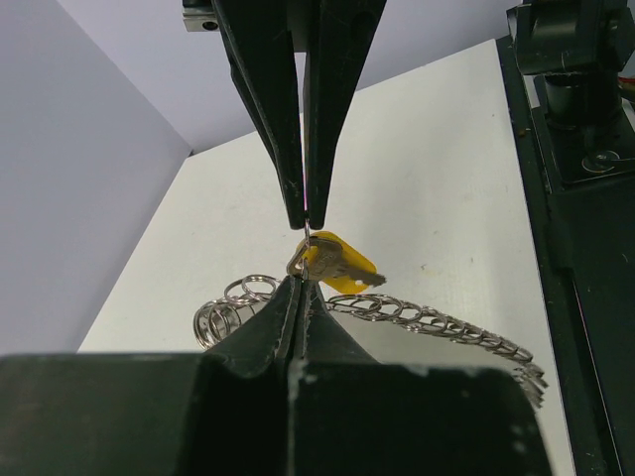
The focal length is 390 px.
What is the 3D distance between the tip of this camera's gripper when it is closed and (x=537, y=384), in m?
0.249

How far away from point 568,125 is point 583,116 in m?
0.018

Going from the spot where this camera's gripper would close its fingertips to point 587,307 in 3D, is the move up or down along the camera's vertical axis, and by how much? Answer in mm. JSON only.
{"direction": "down", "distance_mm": 36}

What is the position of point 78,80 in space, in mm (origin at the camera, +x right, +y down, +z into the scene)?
(-463, -316, 754)

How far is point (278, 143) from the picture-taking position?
0.440 ft

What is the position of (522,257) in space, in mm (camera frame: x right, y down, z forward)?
(196, 14, 367)

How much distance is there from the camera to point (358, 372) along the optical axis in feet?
0.109

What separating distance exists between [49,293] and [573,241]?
2.449ft

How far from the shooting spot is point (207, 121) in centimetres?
91.5

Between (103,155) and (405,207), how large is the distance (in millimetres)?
622

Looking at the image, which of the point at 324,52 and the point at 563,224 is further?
the point at 563,224

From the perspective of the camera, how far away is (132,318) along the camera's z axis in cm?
63.1

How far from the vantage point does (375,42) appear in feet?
2.295

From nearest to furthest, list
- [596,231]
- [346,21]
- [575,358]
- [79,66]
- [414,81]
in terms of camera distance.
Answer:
[346,21] < [575,358] < [596,231] < [414,81] < [79,66]

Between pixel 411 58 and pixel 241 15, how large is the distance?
689 mm

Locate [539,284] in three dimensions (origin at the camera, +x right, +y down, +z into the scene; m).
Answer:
(0.198, 0.037, 0.343)

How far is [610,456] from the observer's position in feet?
0.842

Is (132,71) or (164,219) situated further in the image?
(132,71)

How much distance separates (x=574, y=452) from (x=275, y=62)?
313 millimetres

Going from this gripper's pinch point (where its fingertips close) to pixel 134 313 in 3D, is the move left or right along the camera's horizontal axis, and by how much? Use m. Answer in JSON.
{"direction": "left", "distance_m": 0.292}

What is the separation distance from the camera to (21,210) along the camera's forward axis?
62.8 cm

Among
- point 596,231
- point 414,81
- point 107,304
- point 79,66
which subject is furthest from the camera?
point 79,66

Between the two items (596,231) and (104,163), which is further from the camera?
(104,163)

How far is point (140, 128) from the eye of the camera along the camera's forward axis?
86.4cm

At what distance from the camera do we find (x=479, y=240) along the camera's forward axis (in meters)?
0.401

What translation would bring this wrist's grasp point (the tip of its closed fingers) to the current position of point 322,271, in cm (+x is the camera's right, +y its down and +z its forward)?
(0.8, -0.4, 2.7)

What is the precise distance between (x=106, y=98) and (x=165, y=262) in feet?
1.283
